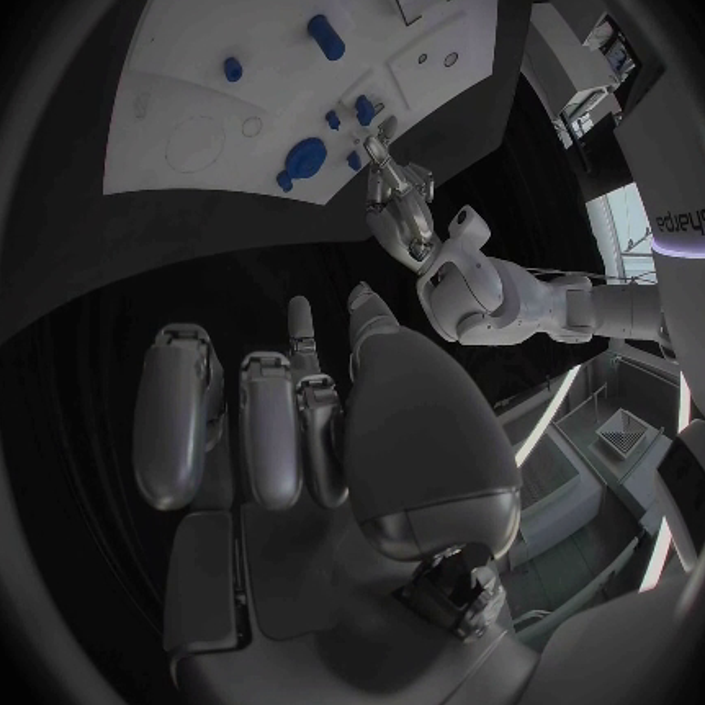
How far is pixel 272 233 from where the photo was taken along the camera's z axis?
0.420 m

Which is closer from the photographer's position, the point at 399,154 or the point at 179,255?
the point at 179,255

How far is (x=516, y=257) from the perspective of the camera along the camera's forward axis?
44.76 inches

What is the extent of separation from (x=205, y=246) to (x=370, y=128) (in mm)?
308

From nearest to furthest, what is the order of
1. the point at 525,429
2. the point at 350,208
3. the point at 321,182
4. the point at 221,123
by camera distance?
1. the point at 221,123
2. the point at 321,182
3. the point at 350,208
4. the point at 525,429

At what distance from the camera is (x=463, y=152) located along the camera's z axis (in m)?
0.468

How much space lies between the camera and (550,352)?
41.44 inches

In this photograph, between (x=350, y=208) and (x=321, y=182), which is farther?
(x=350, y=208)

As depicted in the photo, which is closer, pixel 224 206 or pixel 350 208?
pixel 224 206

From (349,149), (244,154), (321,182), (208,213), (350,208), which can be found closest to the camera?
(244,154)

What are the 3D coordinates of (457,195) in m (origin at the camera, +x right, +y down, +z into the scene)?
(0.634, -0.758, 1.109)

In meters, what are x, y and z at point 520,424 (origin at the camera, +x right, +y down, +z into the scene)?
(1.944, 0.675, 2.053)

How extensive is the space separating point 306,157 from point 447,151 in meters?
0.399

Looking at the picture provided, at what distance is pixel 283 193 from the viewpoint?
1.041ft

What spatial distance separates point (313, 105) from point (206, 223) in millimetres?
205

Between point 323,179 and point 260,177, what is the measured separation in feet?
0.411

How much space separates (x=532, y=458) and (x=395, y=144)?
2.464 metres

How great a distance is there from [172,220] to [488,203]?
153.3 cm

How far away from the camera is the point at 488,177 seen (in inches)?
41.13

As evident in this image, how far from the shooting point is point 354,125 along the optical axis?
0.808 feet

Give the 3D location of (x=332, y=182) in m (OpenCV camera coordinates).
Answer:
(-0.037, -0.256, 0.365)

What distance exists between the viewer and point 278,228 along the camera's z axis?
0.416 metres

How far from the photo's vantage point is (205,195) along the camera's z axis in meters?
0.218
